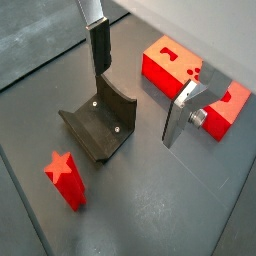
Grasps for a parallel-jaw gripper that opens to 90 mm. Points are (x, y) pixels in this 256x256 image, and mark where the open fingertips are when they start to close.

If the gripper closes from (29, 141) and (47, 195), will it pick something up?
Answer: No

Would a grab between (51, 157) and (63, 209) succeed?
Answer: Yes

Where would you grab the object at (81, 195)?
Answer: [[47, 194], [82, 159]]

